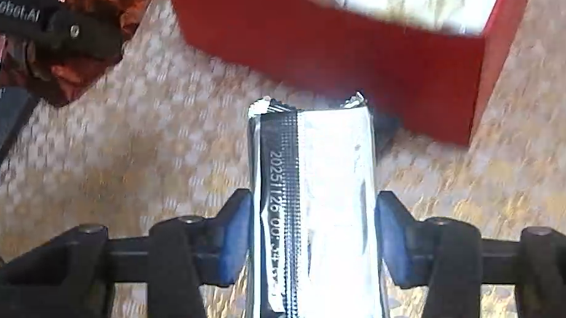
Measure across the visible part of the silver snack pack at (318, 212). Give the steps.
Real span ≈ 3.3 cm
Edges: (252, 216), (376, 210)
Span in the image = √((376 − 252)² + (216 − 210)²) = 124 px
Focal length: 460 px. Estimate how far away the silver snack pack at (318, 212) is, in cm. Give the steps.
Distance from the camera = focal length × real span ÷ span in the image = 460 × 3.3 ÷ 124 = 12.2 cm
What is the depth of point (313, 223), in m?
0.117
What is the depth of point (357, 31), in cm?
28.4
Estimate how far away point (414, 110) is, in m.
0.311
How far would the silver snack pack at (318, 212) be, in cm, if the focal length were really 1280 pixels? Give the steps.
Distance from the camera = focal length × real span ÷ span in the image = 1280 × 3.3 ÷ 124 = 34.1 cm
